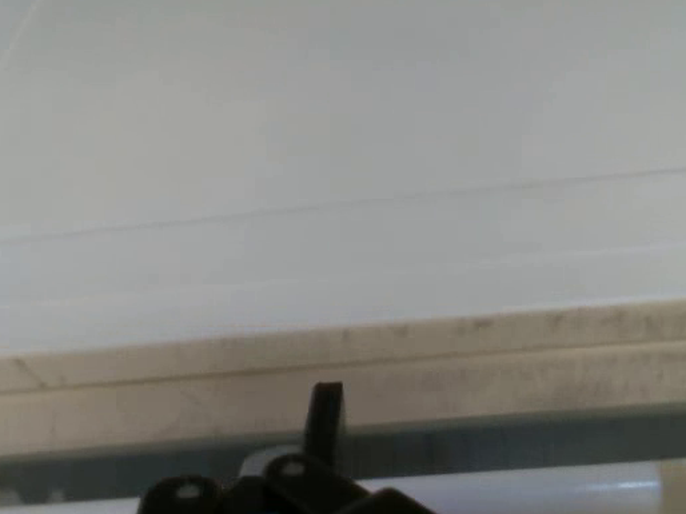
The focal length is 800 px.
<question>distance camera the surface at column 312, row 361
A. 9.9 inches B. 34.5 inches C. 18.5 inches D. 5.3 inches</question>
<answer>A.</answer>
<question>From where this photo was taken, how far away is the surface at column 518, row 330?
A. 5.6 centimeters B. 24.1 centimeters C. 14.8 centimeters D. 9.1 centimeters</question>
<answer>B.</answer>
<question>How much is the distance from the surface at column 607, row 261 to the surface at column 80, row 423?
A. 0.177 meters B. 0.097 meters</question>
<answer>A.</answer>
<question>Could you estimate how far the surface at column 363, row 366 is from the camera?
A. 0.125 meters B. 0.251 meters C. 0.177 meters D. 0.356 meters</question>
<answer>B.</answer>
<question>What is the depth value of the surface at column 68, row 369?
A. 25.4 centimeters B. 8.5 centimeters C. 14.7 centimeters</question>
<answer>A.</answer>
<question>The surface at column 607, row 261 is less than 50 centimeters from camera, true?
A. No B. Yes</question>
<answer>B.</answer>
